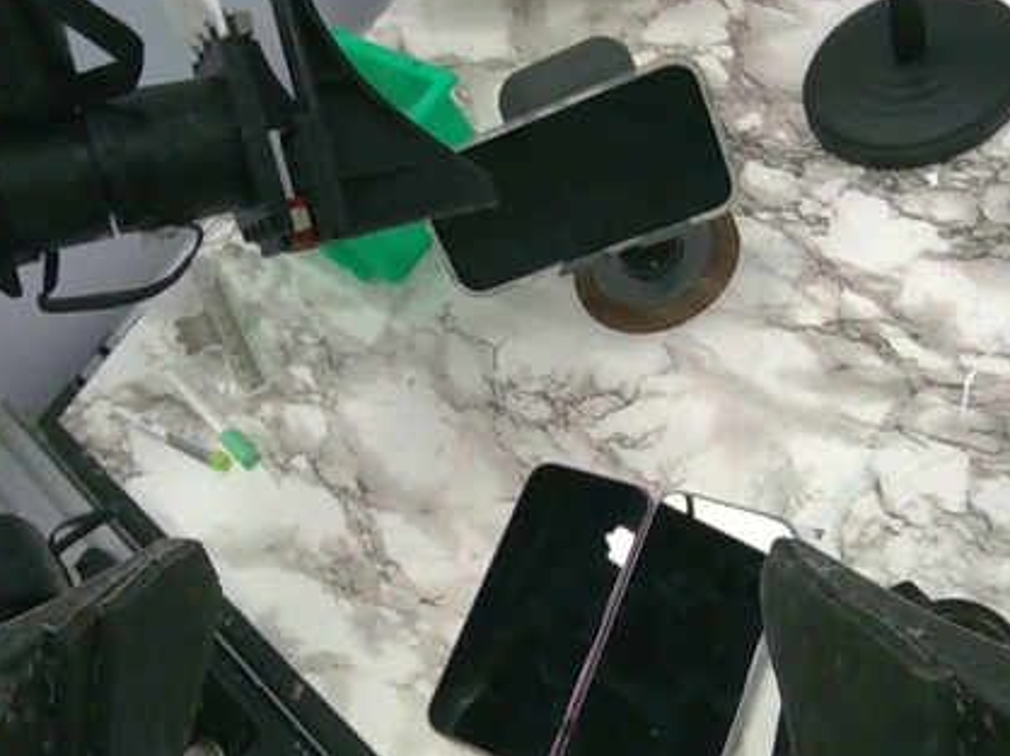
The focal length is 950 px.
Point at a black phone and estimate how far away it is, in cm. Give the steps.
Location: (643, 752)
Opposite edges: (607, 634), (746, 684)
Size in the image = √((746 - 607)² + (684 - 634)²) = 148 px
Actual size ≈ 6.7 cm
Distance = focal length × actual size / size in the image = 950 × 6.7 / 148 = 43.0 cm
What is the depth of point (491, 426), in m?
0.529
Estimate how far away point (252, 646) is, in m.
0.538
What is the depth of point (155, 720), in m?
0.125
